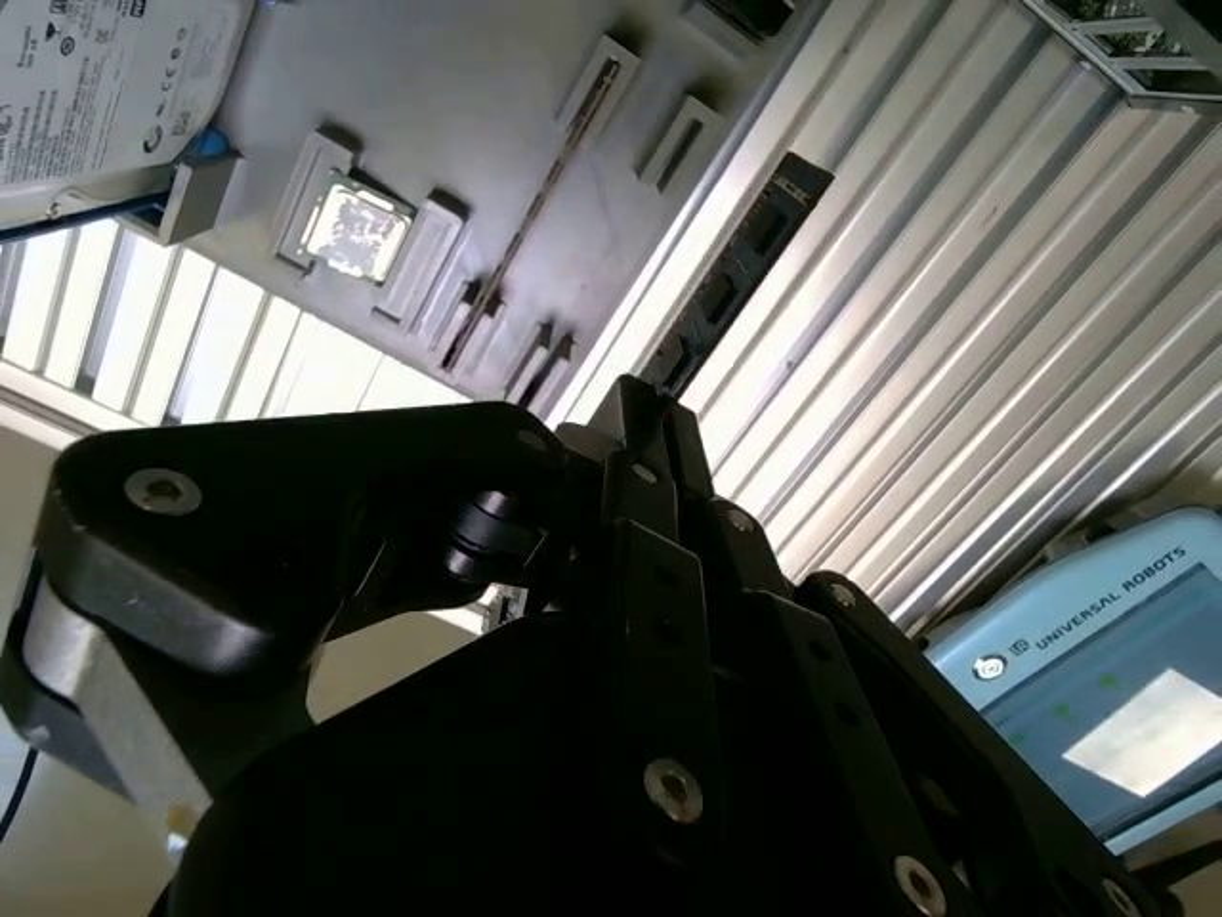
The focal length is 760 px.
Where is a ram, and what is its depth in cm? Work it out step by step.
Pixel: (749, 260)
Endpoints: (661, 386), (811, 164)
Size in the image = √((811 − 661)² + (386 − 164)²) = 268 px
Physical size ≈ 5.0 cm
Distance = focal length × physical size ÷ size in the image = 760 × 5.0 ÷ 268 = 14.2 cm
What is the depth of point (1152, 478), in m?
0.374
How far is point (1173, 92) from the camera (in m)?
0.261
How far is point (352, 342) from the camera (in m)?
0.337
